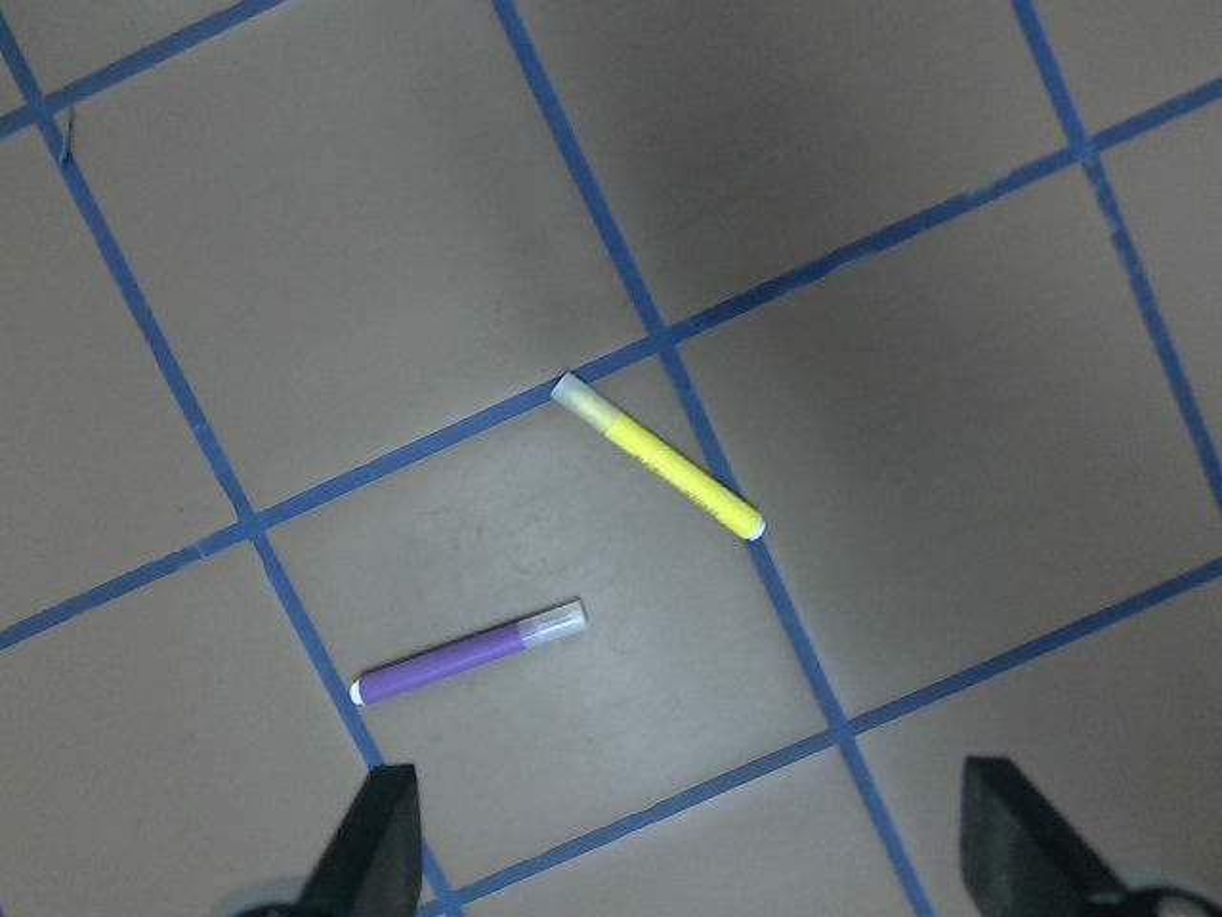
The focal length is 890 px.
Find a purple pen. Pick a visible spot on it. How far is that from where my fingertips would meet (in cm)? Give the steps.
Where the fingertips would meet: pixel (684, 779), depth ≈ 16.0 cm
Purple pen: pixel (531, 631), depth ≈ 48.0 cm
Forward = object depth − fingertip depth = 48.0 − 16.0 = 32.0 cm
Right of the fingertips ≈ -5.8 cm
Down from the fingertips ≈ 3.4 cm
Total distance = √(forward² + right² + down²) = √(32.0² + (-5.8)² + 3.4²) = 32.7 cm
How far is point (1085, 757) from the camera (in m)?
0.494
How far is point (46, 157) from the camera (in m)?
0.457
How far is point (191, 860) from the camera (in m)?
0.499
